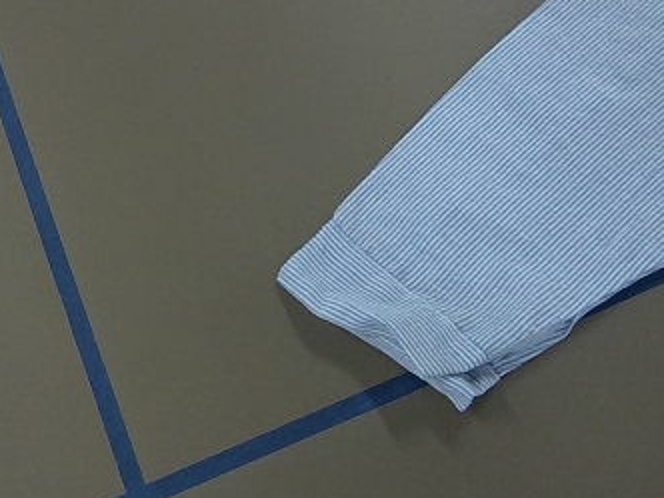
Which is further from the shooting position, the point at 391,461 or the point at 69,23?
the point at 69,23

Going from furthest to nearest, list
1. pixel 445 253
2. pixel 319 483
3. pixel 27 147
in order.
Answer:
pixel 27 147
pixel 445 253
pixel 319 483

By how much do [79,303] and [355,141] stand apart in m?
0.171

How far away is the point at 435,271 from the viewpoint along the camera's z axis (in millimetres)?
477

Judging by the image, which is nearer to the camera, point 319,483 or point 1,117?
point 319,483

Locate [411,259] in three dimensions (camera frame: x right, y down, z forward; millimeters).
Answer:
(40, 5, 480)

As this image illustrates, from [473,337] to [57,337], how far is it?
211 mm

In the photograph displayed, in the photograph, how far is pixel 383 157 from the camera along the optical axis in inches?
19.73

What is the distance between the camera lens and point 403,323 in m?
0.451

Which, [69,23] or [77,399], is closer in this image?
[77,399]

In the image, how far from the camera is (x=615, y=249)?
479mm

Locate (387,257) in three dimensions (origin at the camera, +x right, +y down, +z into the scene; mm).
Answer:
(28, 4, 480)

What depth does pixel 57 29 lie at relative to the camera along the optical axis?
53.2 cm

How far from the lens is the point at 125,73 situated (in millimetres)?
522

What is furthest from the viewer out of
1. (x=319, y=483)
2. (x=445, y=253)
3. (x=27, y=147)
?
(x=27, y=147)

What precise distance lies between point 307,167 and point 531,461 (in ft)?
0.607

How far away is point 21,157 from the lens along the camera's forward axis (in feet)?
1.666

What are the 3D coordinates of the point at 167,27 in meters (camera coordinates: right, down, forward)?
(-0.096, -0.129, 0.530)

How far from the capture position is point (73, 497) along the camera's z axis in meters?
0.451

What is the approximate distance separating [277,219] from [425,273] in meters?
0.082

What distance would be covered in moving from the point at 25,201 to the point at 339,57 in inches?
7.56

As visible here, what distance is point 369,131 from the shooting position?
0.506m

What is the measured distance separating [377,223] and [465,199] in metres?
0.047
